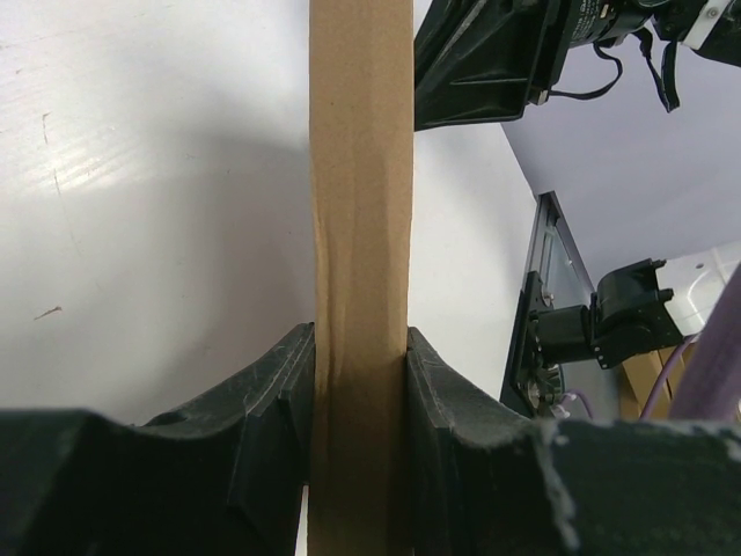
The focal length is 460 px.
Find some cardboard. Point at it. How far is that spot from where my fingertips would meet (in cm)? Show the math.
Where the fingertips would meet: at (361, 331), depth: about 15.0 cm
Cardboard: at (361, 58), depth: about 11.7 cm
Forward = object depth - fingertip depth = 11.7 - 15.0 = -3.3 cm
Right of the fingertips: about 0.1 cm
Down from the fingertips: about -7.4 cm
Total distance = sqrt(forward^2 + right^2 + down^2) = sqrt((-3.3)^2 + 0.1^2 + (-7.4)^2) = 8.1 cm
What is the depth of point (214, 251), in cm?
21.4
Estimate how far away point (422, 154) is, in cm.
41.5
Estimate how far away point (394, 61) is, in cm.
11.6
